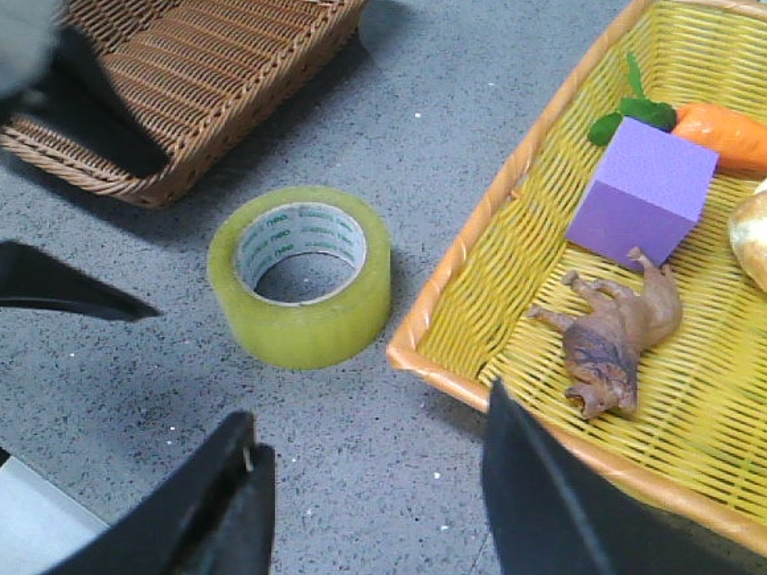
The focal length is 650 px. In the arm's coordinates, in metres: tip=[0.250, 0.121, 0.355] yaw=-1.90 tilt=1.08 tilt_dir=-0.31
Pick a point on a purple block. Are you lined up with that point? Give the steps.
Purple block: at (642, 192)
Going straight down, the gripper lands: below the image
Error right in the image ~ 0.150 m
Error up in the image ~ 0.229 m
Image right, in the arm's axes = (cos(yaw), sin(yaw)) = (cos(-1.90), sin(-1.90)) = (-0.323, -0.946)
Image up, in the arm's axes = (-sin(yaw), cos(yaw)) = (0.946, -0.323)
Move = error right * image right + error up * image up = 0.150 * (-0.323, -0.946) + 0.229 * (0.946, -0.323) = (0.168, -0.216) m
Goal = tip + move = (0.250, 0.121) + (0.168, -0.216) = (0.418, -0.095) m
Length of the move = sqrt(0.168**2 + (-0.216)**2) = 0.274 m
Lined up (within 0.02 m)? 0.274 >= 0.02, so no
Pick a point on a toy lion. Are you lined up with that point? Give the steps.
Toy lion: at (616, 337)
Going straight down, the gripper lands: below the image
Error right in the image ~ 0.122 m
Error up in the image ~ 0.150 m
Image right, in the arm's axes = (cos(yaw), sin(yaw)) = (cos(-1.90), sin(-1.90)) = (-0.323, -0.946)
Image up, in the arm's axes = (-sin(yaw), cos(yaw)) = (0.946, -0.323)
Move = error right * image right + error up * image up = 0.122 * (-0.323, -0.946) + 0.150 * (0.946, -0.323) = (0.102, -0.164) m
Goal = tip + move = (0.250, 0.121) + (0.102, -0.164) = (0.352, -0.043) m
Length of the move = sqrt(0.102**2 + (-0.164)**2) = 0.193 m
Lined up (within 0.02 m)? 0.193 >= 0.02, so no
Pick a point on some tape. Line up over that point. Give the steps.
Tape: at (300, 323)
Going straight down, the gripper lands: below the image
Error right in the image ~ -0.047 m
Error up in the image ~ 0.168 m
Image right, in the arm's axes = (cos(yaw), sin(yaw)) = (cos(-1.90), sin(-1.90)) = (-0.323, -0.946)
Image up, in the arm's axes = (-sin(yaw), cos(yaw)) = (0.946, -0.323)
Move = error right * image right + error up * image up = -0.047 * (-0.323, -0.946) + 0.168 * (0.946, -0.323) = (0.174, -0.010) m
Goal = tip + move = (0.250, 0.121) + (0.174, -0.010) = (0.424, 0.111) m
Length of the move = sqrt(0.174**2 + (-0.010)**2) = 0.174 m
Lined up already (within 0.02 m)? 0.174 >= 0.02, so no
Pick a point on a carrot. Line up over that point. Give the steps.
Carrot: at (735, 132)
Going straight down, the gripper lands: below the image
Error right in the image ~ 0.237 m
Error up in the image ~ 0.302 m
Image right, in the arm's axes = (cos(yaw), sin(yaw)) = (cos(-1.90), sin(-1.90)) = (-0.323, -0.946)
Image up, in the arm's axes = (-sin(yaw), cos(yaw)) = (0.946, -0.323)
Move = error right * image right + error up * image up = 0.237 * (-0.323, -0.946) + 0.302 * (0.946, -0.323) = (0.209, -0.322) m
Goal = tip + move = (0.250, 0.121) + (0.209, -0.322) = (0.459, -0.201) m
Length of the move = sqrt(0.209**2 + (-0.322)**2) = 0.384 m
Lined up already (within 0.02 m)? 0.384 >= 0.02, so no
